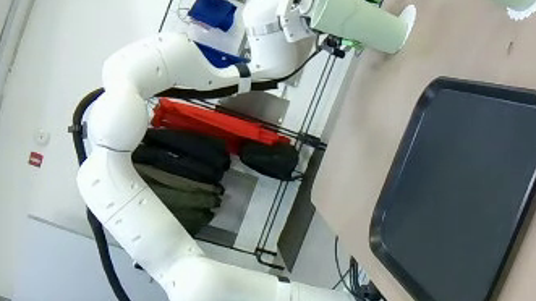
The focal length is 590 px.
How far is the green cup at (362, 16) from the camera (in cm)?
106.5
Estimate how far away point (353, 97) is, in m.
1.185
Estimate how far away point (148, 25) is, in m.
4.072
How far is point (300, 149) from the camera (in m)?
4.414
